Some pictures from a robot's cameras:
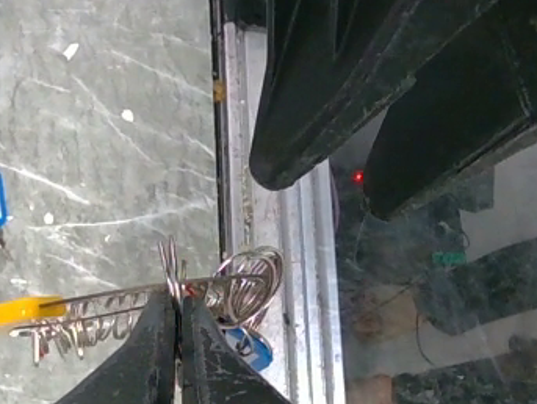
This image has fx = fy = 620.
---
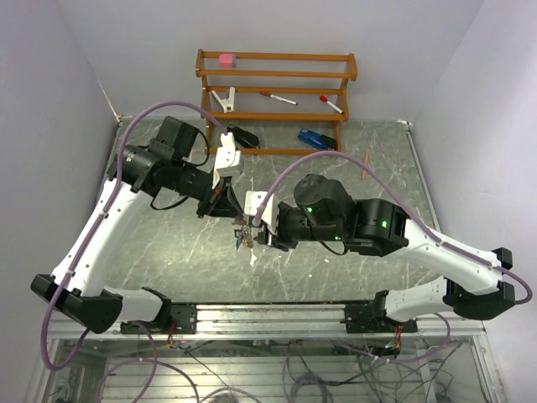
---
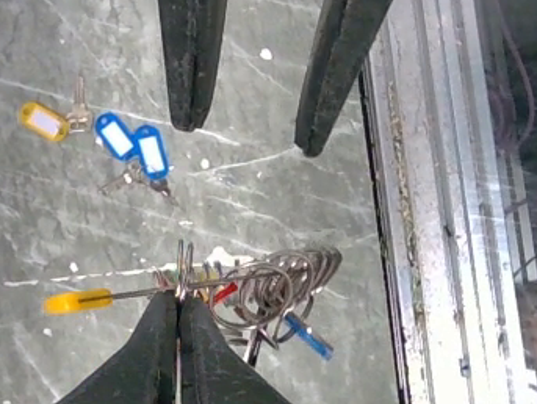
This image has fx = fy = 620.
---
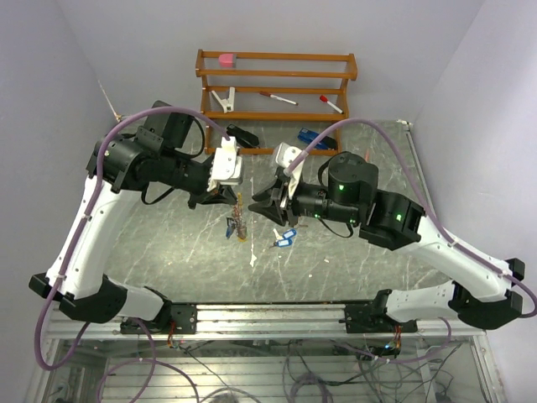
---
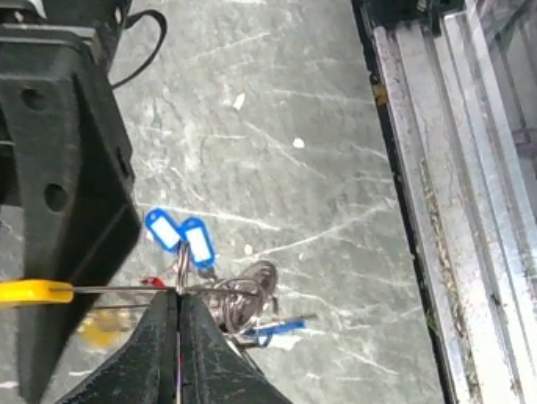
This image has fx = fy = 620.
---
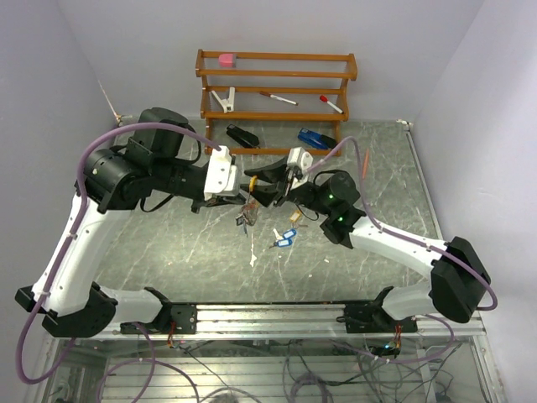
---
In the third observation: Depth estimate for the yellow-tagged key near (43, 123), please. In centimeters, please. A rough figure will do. 52
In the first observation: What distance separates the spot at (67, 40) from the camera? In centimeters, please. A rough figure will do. 49
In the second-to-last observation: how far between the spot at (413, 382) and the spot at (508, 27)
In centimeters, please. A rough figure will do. 32
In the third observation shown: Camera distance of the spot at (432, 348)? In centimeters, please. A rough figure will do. 50
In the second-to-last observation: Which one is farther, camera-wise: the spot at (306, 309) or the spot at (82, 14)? spot at (306, 309)
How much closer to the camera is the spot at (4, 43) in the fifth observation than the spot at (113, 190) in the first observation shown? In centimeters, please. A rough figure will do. 31
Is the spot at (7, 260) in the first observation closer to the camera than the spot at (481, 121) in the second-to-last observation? yes
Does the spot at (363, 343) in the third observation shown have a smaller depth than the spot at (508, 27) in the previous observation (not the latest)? yes
